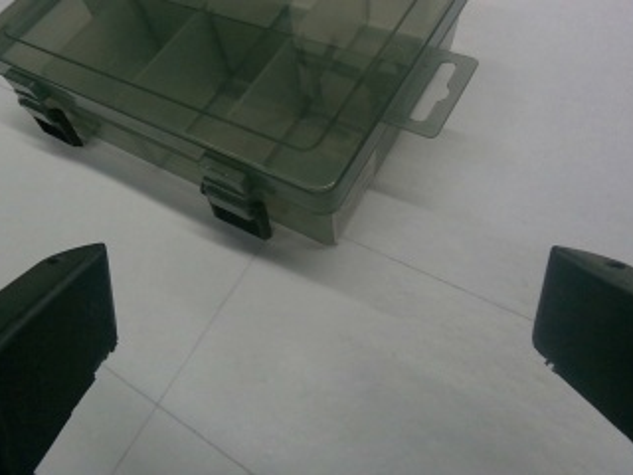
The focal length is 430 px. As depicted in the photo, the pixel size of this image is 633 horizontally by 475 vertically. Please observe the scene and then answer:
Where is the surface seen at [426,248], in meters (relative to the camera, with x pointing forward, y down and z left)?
(0.175, 0.004, -0.043)

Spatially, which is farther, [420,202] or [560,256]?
[420,202]

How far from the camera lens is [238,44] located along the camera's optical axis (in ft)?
0.65

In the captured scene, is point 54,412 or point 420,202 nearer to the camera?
point 54,412

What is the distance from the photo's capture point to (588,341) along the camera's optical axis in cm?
8.5

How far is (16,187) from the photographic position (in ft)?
0.69

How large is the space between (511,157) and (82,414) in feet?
0.67

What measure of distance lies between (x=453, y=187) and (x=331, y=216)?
6.6 cm

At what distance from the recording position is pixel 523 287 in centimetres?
16.5

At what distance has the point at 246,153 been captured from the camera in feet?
0.48

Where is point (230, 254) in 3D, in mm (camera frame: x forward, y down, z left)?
(182, 7, 37)

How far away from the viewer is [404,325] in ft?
0.53

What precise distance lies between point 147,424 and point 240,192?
9.2 centimetres

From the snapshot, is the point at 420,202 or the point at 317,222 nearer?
the point at 317,222

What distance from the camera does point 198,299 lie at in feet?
0.57

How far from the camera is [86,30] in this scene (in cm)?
19.3

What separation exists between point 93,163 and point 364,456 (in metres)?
0.18

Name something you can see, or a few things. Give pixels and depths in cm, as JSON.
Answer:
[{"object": "box", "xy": [230, 90], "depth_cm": 21.9}]
